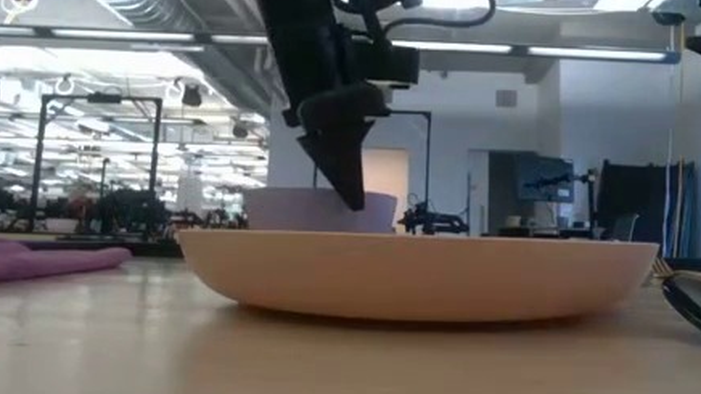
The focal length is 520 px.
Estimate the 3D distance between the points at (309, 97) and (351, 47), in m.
0.085
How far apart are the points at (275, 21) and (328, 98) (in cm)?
9.9
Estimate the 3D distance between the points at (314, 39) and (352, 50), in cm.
3.0
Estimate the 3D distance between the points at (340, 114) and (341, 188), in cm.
10.2
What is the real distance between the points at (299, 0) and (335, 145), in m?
0.111
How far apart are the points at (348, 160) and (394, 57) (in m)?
0.090
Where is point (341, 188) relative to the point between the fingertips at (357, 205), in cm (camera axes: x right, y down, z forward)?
-1.1, -1.4, -1.7
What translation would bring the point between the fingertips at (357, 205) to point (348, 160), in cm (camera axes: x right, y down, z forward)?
-0.5, -3.7, -2.3
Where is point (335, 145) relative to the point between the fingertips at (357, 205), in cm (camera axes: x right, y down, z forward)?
-1.5, -4.9, -2.8
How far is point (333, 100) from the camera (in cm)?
33.8
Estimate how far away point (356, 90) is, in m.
0.341
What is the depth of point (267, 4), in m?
0.390
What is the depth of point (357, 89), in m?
0.342
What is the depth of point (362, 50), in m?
0.409
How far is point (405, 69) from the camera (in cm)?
41.9
